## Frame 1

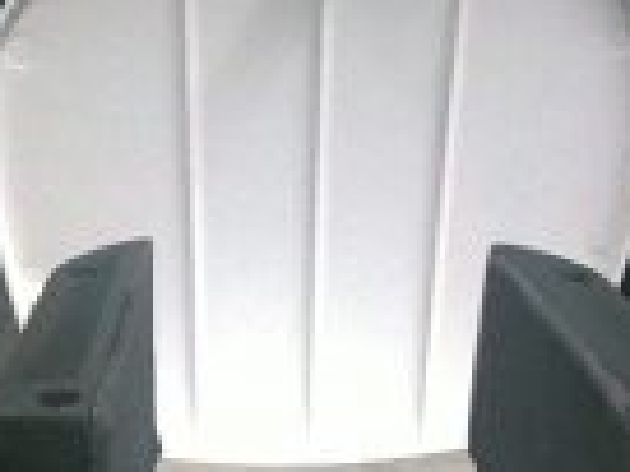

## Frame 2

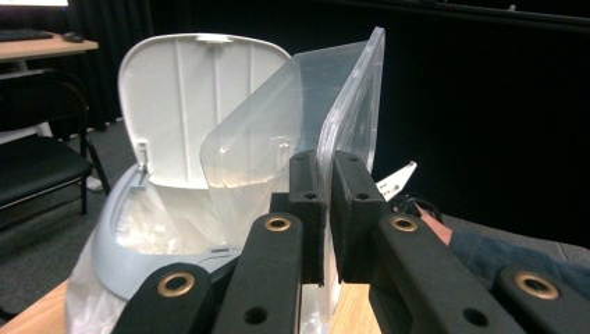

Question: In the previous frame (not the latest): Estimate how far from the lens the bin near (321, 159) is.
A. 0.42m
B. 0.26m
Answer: B. 0.26m

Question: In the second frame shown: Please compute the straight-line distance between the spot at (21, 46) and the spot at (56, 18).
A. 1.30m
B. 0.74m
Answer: B. 0.74m

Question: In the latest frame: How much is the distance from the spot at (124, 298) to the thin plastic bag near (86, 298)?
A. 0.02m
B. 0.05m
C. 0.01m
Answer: B. 0.05m

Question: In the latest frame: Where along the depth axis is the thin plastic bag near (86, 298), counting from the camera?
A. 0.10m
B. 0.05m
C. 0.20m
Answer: C. 0.20m

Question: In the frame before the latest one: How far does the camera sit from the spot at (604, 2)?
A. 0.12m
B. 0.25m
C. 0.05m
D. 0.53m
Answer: B. 0.25m

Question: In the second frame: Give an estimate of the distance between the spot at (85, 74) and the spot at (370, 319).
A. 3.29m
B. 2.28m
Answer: B. 2.28m

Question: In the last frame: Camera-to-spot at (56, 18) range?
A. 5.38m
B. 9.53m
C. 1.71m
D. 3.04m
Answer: C. 1.71m

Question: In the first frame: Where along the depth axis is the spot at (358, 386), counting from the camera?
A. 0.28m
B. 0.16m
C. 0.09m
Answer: A. 0.28m

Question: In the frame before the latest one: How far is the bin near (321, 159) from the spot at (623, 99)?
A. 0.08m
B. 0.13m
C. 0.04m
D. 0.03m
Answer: A. 0.08m

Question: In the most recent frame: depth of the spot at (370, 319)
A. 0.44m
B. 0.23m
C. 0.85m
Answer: A. 0.44m

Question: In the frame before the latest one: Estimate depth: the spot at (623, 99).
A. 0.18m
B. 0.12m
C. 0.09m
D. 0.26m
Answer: D. 0.26m

